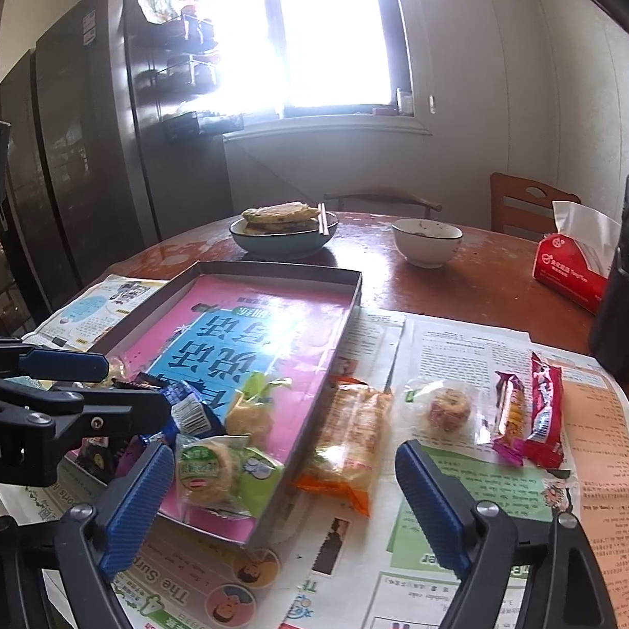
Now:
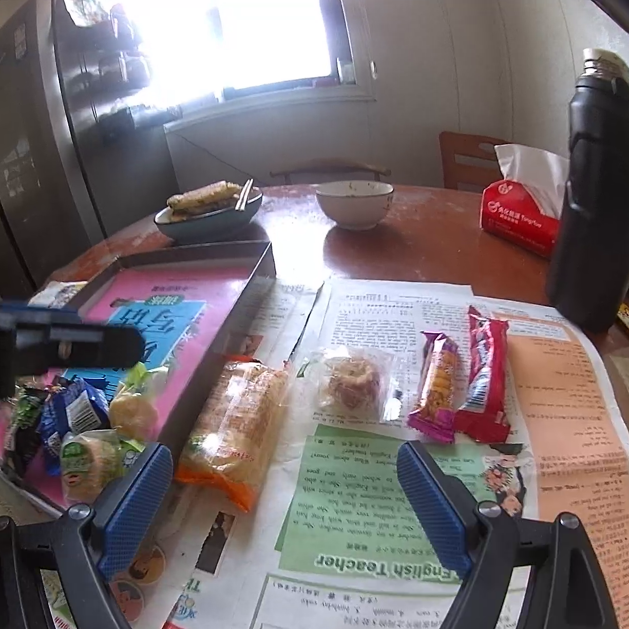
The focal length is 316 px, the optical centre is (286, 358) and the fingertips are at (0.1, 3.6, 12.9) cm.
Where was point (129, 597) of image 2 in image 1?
[238, 601]
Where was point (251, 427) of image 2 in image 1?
[372, 443]
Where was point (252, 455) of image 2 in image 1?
[373, 467]
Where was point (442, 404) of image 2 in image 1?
[517, 434]
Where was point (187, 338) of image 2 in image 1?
[288, 353]
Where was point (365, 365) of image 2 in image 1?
[462, 397]
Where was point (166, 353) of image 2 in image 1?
[267, 366]
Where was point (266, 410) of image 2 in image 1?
[381, 428]
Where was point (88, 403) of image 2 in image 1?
[200, 407]
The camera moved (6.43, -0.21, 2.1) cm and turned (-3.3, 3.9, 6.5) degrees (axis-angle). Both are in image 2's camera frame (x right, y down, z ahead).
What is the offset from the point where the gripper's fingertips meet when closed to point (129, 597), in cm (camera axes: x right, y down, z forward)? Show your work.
Match in image 1: (238, 601)
Lens distortion: too large to triangulate
Estimated depth ≈ 11.8 cm
Right of the camera ≈ -8.6 cm
Down from the camera ≈ 13.0 cm
Offset = (right, down, depth) − fingertips = (-8.6, 13.0, 11.8) − (0.1, 3.6, 12.9) = (-8.7, 9.4, -1.1) cm
Between the fingers? no
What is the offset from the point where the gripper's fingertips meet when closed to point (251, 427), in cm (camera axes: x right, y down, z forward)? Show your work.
Match in image 1: (372, 443)
Lens distortion: small
Without the rotation = (372, 443) rotated by (3.3, -3.9, -6.5) degrees = (356, 414)
Parallax in x = 356 − 251 = 105 px
Pixels from centre = 356 − 286 = 70 px
Depth = (focal length × move right − pixels from centre × move ahead) / parallax = (316 × 6.43 − 70 × 2.1) / 105 = (2031.88 − 147) / 105 = 1884.88 / 105 = 18.0 cm
Right of the camera = (x − centre x) × depth / focal length = (251 − 286) × 18.0 / 316 = -2.0 cm
Down from the camera = (y − centre y) × depth / focal length = (427 − 358) × 18.0 / 316 = 3.9 cm
Offset = (right, down, depth) − fingertips = (-2.0, 3.9, 18.0) − (0.1, 3.6, 12.9) = (-2.1, 0.3, 5.1) cm
Between the fingers? no
